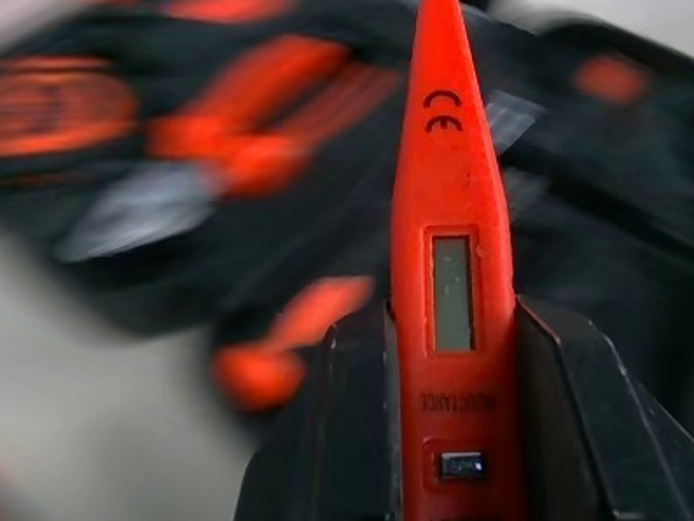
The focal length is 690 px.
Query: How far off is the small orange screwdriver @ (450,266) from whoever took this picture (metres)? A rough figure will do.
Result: 0.09 m
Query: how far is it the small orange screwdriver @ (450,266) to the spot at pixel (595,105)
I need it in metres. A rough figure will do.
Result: 0.21 m
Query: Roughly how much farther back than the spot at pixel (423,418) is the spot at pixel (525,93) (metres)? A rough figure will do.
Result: 0.19 m
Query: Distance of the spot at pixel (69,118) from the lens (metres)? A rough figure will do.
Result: 0.24 m
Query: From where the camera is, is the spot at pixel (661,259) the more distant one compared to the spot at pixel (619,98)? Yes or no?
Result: No
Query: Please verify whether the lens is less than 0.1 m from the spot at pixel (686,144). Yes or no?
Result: No
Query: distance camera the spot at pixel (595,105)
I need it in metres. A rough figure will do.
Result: 0.27 m
